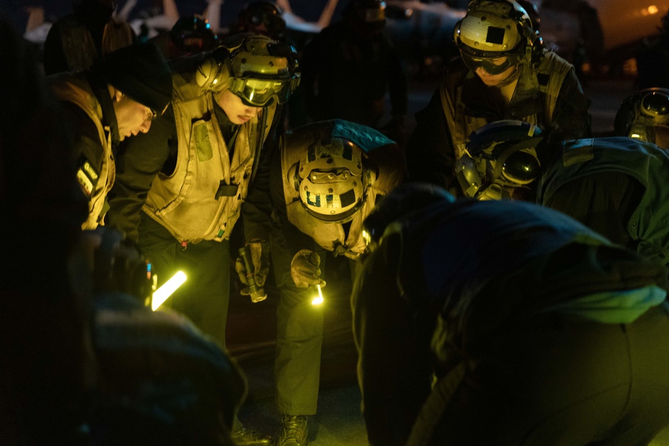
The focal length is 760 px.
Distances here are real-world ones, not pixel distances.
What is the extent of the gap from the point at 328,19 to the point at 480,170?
1636 cm

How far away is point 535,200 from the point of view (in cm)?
356

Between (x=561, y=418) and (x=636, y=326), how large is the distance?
345 mm

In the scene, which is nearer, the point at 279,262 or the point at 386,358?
the point at 386,358

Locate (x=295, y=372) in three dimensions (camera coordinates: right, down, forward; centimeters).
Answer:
(-21, 80, 406)

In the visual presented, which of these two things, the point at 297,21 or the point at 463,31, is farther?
the point at 297,21

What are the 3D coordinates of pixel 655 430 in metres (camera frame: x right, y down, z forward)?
(1.02, 0.66, 2.41)

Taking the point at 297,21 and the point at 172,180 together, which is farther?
the point at 297,21

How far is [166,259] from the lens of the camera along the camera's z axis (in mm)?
4246

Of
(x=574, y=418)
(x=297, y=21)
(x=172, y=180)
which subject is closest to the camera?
(x=574, y=418)

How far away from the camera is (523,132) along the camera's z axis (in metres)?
3.48

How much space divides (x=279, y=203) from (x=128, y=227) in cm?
84

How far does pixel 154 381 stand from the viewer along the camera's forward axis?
1.85 metres

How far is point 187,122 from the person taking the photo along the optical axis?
12.8ft

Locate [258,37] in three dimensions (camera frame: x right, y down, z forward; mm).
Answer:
(-408, -997, 4078)

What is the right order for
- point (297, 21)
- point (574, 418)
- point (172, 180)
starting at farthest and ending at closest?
1. point (297, 21)
2. point (172, 180)
3. point (574, 418)

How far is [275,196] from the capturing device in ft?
13.8

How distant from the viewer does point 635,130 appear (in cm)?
461

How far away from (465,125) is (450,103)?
0.16 metres

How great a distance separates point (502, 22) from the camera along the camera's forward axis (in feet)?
14.0

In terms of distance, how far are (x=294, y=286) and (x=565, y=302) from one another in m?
2.27

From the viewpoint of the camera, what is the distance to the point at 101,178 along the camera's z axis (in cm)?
326

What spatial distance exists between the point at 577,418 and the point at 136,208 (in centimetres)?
243
